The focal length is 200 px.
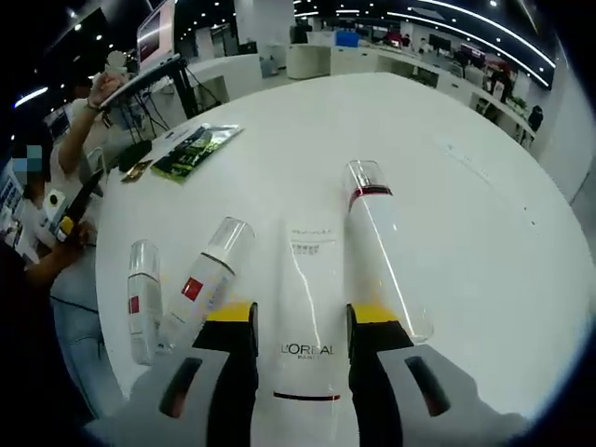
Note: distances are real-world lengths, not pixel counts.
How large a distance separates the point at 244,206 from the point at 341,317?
147 mm

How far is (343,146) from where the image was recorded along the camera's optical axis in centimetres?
27.1

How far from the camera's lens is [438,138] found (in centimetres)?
29.8

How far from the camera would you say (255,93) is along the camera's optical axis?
467 millimetres

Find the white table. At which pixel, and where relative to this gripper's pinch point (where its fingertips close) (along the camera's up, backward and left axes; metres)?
(447, 112), offset (0.387, -0.289, -0.439)

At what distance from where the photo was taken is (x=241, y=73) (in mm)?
1457

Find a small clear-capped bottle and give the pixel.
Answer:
(140, 298)

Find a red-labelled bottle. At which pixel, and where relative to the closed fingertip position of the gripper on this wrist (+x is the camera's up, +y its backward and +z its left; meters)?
[200,279], offset (0.011, 0.002, 0.085)

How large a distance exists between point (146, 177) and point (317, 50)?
143.57 inches

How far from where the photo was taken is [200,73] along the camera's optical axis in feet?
4.03

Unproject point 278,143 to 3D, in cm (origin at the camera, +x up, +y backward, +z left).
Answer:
(11.4, -28.1, 3.5)

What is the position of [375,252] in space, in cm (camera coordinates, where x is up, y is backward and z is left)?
(-2.4, -13.0, -5.2)

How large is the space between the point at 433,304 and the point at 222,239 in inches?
7.32

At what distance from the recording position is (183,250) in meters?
0.18

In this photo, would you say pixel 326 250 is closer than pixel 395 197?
Yes

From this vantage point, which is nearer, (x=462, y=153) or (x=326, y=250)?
(x=326, y=250)

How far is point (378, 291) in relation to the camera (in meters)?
0.12

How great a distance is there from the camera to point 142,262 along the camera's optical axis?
0.14m

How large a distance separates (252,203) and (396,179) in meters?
0.17

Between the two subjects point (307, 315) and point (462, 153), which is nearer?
point (307, 315)
